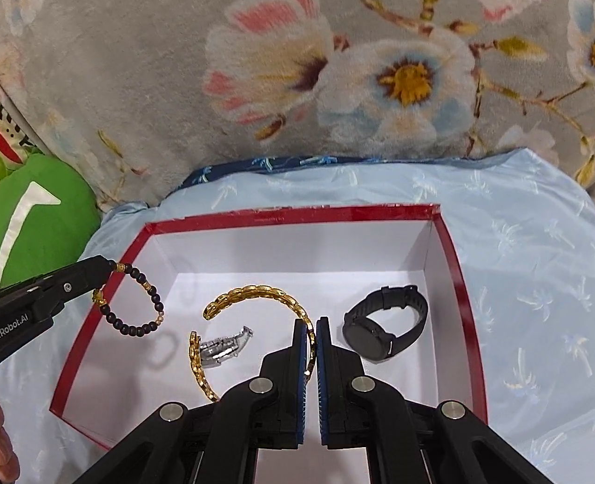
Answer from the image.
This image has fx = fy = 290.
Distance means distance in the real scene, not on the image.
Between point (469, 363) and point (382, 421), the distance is 12.5 centimeters.
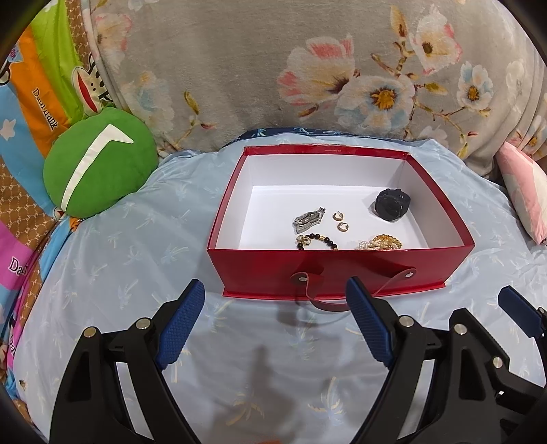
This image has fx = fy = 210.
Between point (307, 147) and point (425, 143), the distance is 39.8 centimeters.
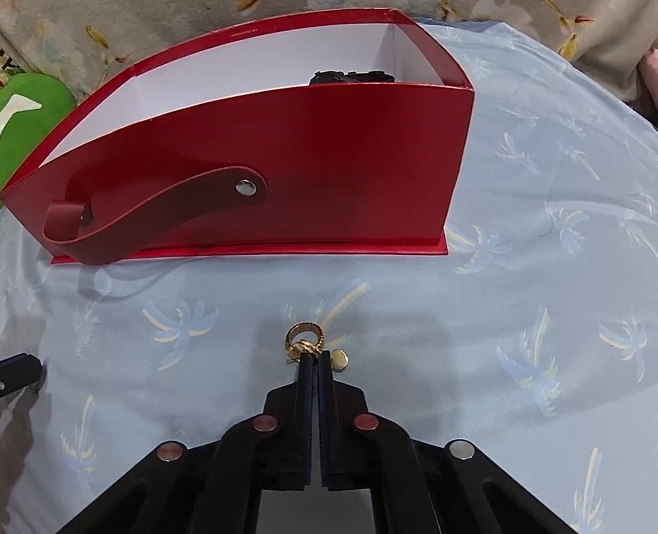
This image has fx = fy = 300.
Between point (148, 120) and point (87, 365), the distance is 14.6 centimeters.
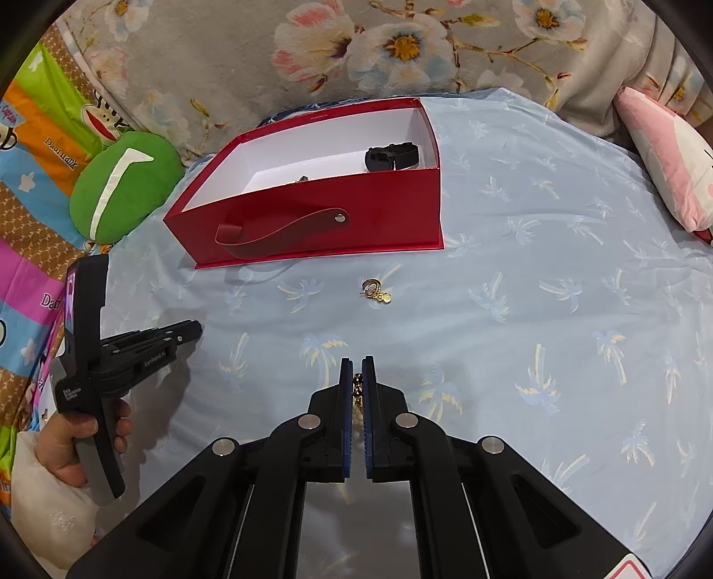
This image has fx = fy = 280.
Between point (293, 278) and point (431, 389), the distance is 17.8 centimeters.
